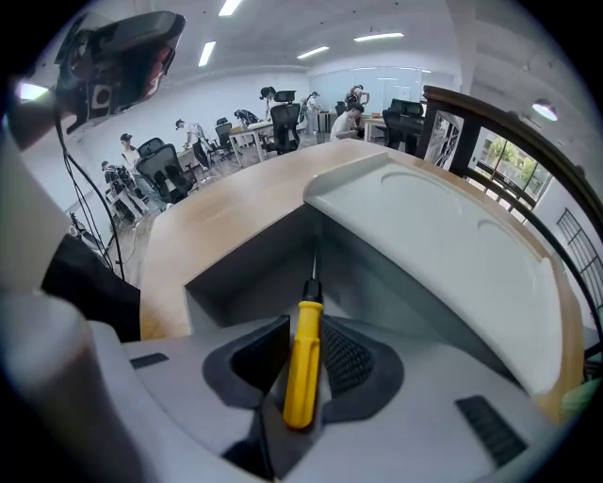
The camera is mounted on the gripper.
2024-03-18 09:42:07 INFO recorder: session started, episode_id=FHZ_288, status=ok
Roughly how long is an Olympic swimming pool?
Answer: 50 metres
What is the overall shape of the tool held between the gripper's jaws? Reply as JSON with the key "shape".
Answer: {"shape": "long and thin, with a thicker handle"}
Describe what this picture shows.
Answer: A gripper holds a yellow-handled screwdriver over a grey open container on a wooden table, next to a white tray, with people and office chairs in the bright room behind.
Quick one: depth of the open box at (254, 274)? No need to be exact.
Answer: 137 mm or so.
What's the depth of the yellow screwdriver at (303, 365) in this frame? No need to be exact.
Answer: The yellow screwdriver at (303, 365) sits about 88 mm away.
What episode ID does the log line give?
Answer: The episode ID is FHZ_288.
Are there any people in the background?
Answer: Yes, several people.
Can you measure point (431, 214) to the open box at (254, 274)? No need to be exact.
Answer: Straight line: 171 mm.
